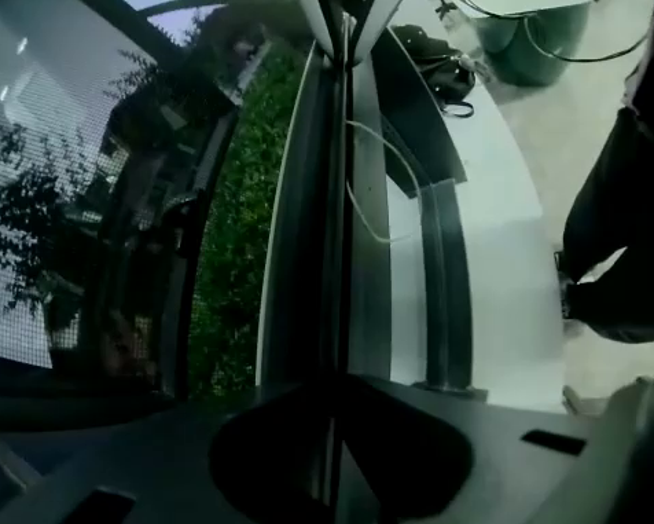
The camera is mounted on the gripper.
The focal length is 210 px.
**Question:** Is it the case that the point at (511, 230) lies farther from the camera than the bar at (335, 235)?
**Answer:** yes

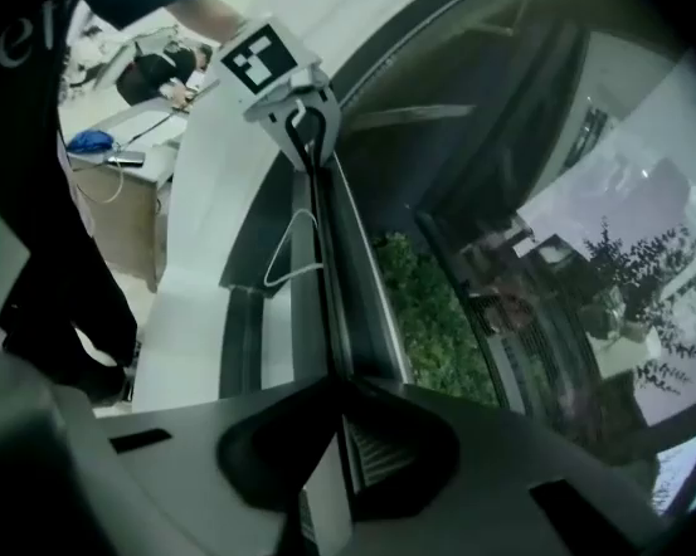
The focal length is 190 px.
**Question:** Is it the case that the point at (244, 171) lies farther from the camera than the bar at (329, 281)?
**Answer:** yes

